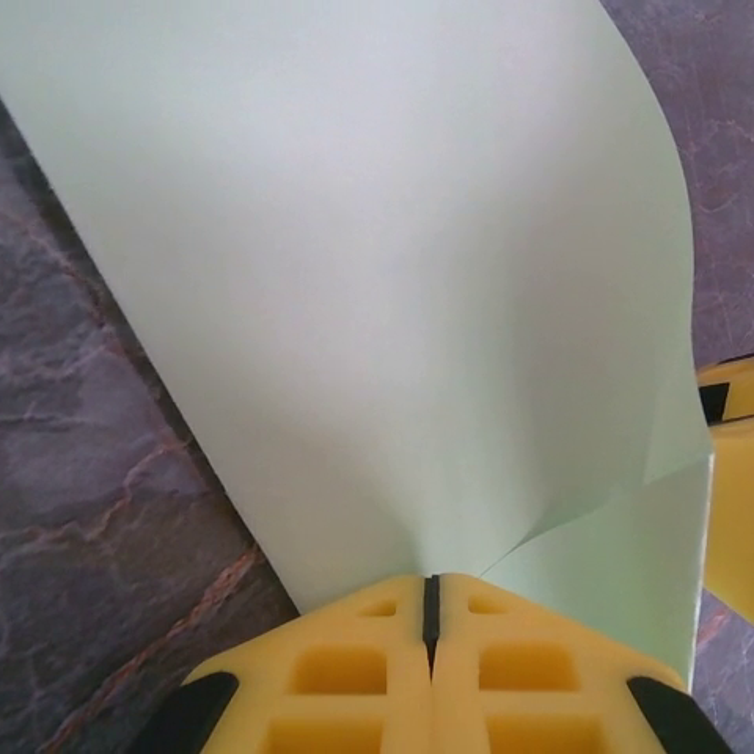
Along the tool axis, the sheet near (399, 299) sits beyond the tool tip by 0.015 m.
